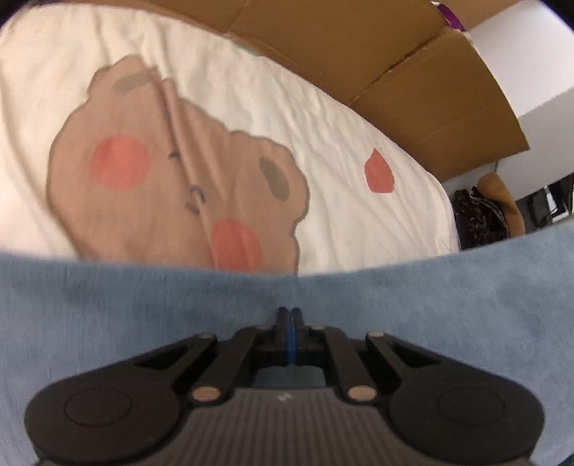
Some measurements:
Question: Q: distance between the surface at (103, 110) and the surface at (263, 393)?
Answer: 8.0 in

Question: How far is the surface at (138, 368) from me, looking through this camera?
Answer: 2.6 in

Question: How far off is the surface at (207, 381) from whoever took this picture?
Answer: 2.6 in

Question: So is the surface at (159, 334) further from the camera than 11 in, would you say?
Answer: nope

